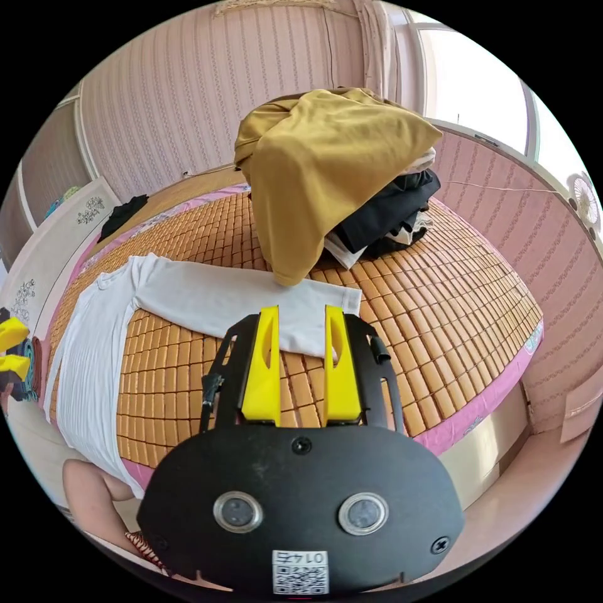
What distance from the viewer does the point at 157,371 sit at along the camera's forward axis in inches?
8.52

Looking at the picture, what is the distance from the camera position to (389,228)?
0.255m

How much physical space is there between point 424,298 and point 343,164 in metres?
0.237

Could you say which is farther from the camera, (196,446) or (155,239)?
(155,239)

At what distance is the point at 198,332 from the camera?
25.2cm

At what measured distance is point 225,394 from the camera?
0.212 ft

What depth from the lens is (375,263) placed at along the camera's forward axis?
1.019 feet

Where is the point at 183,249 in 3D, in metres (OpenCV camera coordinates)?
(-0.318, -0.157, 0.394)

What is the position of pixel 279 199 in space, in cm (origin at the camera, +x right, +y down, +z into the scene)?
(-2.8, -13.0, 18.9)

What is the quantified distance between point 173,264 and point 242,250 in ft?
0.587

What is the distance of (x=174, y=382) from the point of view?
0.207 metres

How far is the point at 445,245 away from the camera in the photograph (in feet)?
1.140

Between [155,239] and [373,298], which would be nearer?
[373,298]

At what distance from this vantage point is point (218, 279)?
0.996 feet

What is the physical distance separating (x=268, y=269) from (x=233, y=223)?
0.774 feet

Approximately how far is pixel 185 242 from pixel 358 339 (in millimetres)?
522

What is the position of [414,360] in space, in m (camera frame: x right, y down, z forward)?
(0.150, 0.070, 0.205)

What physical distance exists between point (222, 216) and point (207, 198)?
29.8cm

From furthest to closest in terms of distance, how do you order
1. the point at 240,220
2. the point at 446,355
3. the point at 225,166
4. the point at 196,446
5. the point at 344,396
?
1. the point at 225,166
2. the point at 240,220
3. the point at 446,355
4. the point at 344,396
5. the point at 196,446

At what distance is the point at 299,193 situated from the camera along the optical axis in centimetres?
17.6

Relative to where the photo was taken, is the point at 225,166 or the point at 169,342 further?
the point at 225,166

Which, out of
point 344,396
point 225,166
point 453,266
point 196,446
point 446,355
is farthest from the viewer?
point 225,166

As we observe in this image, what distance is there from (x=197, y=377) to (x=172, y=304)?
0.514ft
